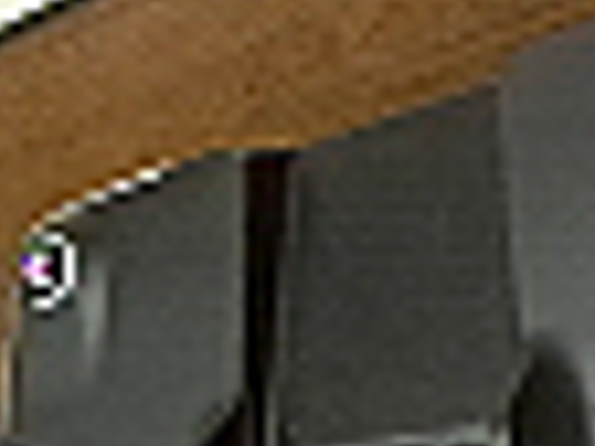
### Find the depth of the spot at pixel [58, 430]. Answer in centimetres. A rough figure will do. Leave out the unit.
69

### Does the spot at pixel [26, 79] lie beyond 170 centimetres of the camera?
No.

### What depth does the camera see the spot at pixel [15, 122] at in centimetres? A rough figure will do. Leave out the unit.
123

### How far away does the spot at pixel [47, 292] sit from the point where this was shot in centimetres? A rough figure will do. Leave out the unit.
73

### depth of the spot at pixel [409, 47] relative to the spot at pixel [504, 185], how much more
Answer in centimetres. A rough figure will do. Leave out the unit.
38

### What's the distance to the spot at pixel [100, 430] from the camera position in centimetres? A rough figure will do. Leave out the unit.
67

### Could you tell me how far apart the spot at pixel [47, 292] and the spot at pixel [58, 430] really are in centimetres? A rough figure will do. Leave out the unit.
10

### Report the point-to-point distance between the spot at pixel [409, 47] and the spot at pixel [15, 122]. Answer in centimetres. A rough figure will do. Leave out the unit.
54

